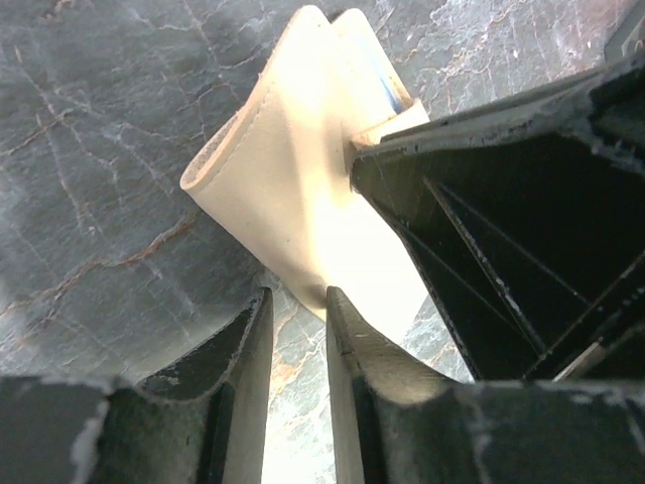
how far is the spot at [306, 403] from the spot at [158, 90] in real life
roughly 0.127 m
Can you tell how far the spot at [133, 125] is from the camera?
roughly 0.116 m
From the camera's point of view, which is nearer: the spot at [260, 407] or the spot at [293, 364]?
the spot at [260, 407]
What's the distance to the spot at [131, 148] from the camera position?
roughly 0.117 m
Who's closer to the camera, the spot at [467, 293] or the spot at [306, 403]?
the spot at [467, 293]
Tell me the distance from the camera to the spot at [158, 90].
roughly 0.118 m
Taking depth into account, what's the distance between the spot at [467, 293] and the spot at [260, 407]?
roughly 0.061 m
